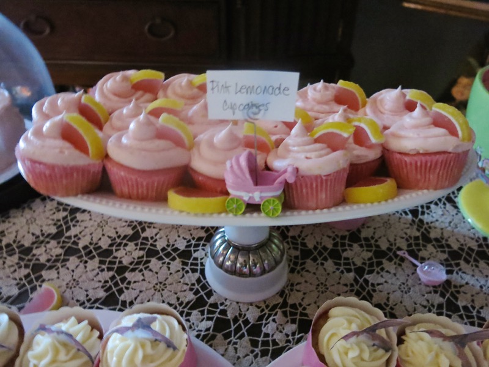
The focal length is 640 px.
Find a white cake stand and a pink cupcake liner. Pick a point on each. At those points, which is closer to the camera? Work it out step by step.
White cake stand: at (252, 234), depth ≈ 58.3 cm
Pink cupcake liner: at (425, 169), depth ≈ 52.4 cm
Depths: 52.4 < 58.3
Closer to the camera: pink cupcake liner
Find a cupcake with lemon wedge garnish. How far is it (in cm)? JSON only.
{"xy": [428, 148], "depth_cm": 52.2}
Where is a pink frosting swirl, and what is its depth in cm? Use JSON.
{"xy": [422, 136], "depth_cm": 52.8}
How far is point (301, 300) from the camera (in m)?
0.585
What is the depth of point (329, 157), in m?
0.501
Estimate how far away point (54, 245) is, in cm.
63.7
